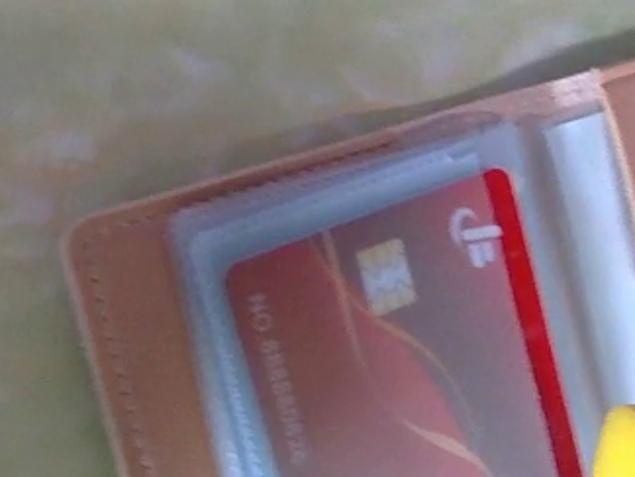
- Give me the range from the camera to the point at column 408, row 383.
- about 13.1cm
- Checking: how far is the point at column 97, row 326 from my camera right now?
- about 11.8cm
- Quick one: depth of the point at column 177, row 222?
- about 11.9cm
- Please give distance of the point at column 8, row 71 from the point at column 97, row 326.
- about 4.1cm
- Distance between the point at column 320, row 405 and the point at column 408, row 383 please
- about 1.6cm
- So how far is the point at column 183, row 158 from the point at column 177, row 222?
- about 1.1cm
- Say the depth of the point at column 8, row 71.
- about 10.9cm
